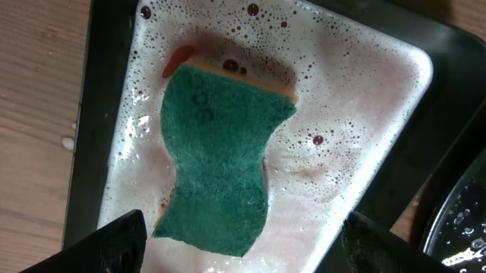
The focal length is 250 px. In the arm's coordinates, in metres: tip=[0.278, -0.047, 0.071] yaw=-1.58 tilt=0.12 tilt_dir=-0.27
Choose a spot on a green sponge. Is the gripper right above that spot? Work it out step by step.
Green sponge: at (220, 155)
Where the gripper would land: (239, 163)
Offset right in the image ≈ -0.011 m
Offset up in the image ≈ 0.006 m
Image right, in the arm's axes = (cos(yaw), sin(yaw)) = (cos(-1.58), sin(-1.58)) = (-0.009, -1.000)
Image up, in the arm's axes = (-sin(yaw), cos(yaw)) = (1.000, -0.009)
Move = offset right × image right + offset up × image up = -0.011 × (-0.009, -1.000) + 0.006 × (1.000, -0.009) = (0.006, 0.011) m
New position = tip + move = (0.278, -0.047) + (0.006, 0.011) = (0.284, -0.036) m
Distance to move = √(0.006² + 0.011²) = 0.013 m
Lined up (within 0.02 m)? 0.013 < 0.02, so yes
